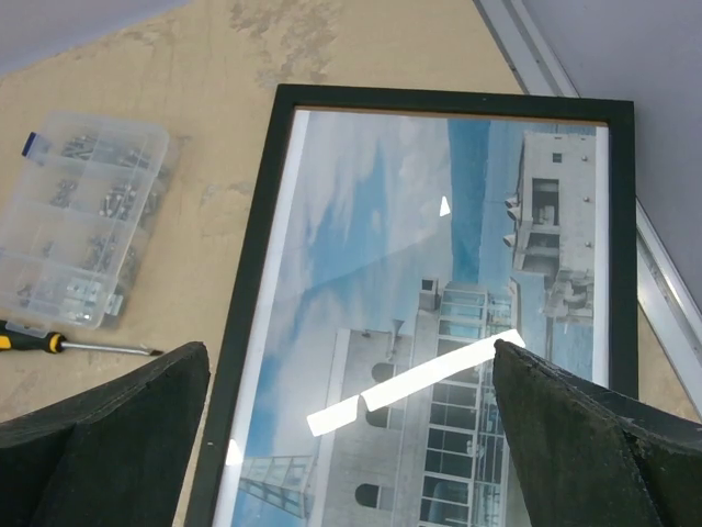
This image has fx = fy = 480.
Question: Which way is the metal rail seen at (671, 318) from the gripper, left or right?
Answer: Right

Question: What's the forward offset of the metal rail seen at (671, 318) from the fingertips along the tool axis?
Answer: 16.4 centimeters

